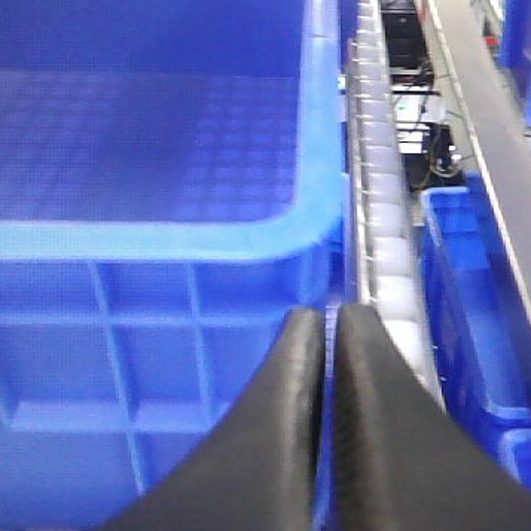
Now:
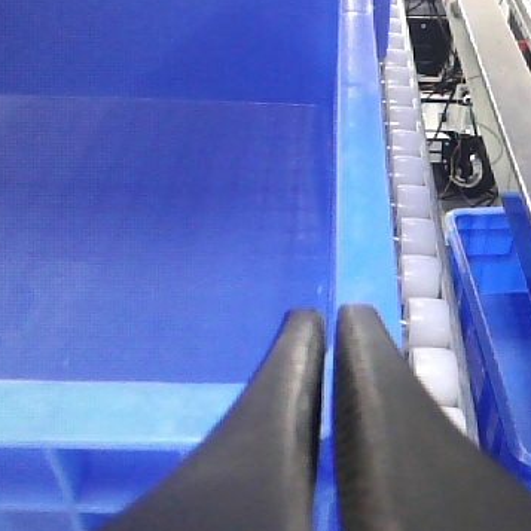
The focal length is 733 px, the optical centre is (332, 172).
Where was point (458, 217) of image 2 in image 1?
[433, 196]
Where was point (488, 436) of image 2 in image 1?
[461, 393]
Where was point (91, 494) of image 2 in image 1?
[117, 313]
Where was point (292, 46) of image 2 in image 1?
[271, 25]
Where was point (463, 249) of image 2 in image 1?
[438, 226]
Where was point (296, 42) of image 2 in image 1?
[275, 21]
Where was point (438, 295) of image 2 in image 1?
[400, 237]
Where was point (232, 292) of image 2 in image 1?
hidden
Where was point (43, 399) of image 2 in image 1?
[83, 238]
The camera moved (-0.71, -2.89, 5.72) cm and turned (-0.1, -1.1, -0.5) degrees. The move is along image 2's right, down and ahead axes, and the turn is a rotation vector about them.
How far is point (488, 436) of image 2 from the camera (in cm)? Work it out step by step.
Same point in image 1: (461, 393)
Lens distortion: small
Without the rotation = (461, 393) rotated by (0.1, 1.1, 0.5) degrees = (474, 394)
Disparity in y = 394 - 436 = -42 px
Pixels from centre = 394 - 172 = 222 px
Depth = (focal length * move down - pixels from centre * move ahead) / disparity = (733 * (-2.89) - 222 * 5.72) / (-42) = (-2118.37 - 1269.84) / (-42) = -3388.21 / (-42) = 80.7 cm
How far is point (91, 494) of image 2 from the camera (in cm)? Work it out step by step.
Same point in image 1: (117, 313)
Lens distortion: small
Without the rotation = (117, 313) rotated by (0.1, 1.1, 0.5) degrees = (131, 309)
Disparity in y = 309 - 494 = -185 px
Pixels from centre = 309 - 172 = 137 px
Depth = (focal length * move down - pixels from centre * move ahead) / disparity = (733 * (-2.89) - 137 * 5.72) / (-185) = (-2118.37 - 783.64) / (-185) = -2902.01 / (-185) = 15.7 cm
